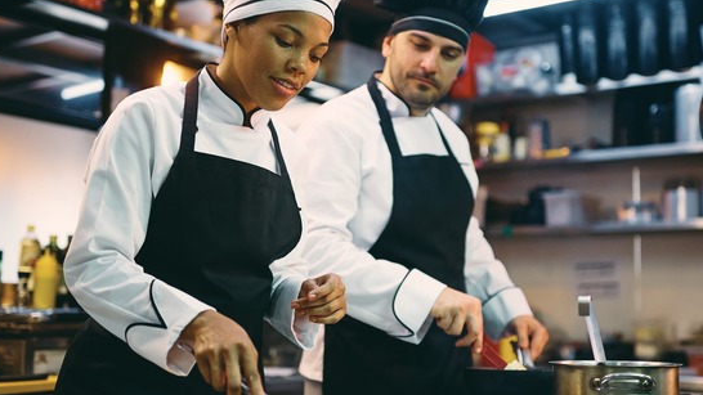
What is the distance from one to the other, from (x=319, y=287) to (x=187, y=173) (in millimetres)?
324

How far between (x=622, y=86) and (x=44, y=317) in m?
2.90

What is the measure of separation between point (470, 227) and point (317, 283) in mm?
1028

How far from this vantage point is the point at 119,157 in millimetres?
1618

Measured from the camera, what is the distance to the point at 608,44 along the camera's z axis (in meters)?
4.53

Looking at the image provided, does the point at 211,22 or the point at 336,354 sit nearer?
the point at 336,354

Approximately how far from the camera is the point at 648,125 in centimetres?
457

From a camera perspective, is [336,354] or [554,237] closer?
[336,354]

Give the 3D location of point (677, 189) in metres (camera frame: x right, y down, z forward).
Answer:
(1.61, -0.04, 4.48)

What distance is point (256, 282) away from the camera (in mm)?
1795

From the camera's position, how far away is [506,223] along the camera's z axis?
16.7ft

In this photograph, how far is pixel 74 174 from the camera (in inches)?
157

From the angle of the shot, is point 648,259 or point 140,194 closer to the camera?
point 140,194

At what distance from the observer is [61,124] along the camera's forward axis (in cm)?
392

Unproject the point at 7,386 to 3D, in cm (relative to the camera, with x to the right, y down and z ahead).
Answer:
(-105, 58, 286)

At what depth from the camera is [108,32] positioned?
395 cm

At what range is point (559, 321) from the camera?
507 cm

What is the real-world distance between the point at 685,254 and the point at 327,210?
3031mm

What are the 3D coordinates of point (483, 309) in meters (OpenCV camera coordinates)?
(0.36, 0.31, 2.50)

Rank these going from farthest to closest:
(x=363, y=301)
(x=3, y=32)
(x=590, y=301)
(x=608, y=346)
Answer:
(x=608, y=346) → (x=3, y=32) → (x=363, y=301) → (x=590, y=301)

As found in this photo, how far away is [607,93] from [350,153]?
9.60ft

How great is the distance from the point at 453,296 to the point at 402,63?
2.33 ft

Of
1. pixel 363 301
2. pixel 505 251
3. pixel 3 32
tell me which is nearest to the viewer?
pixel 363 301
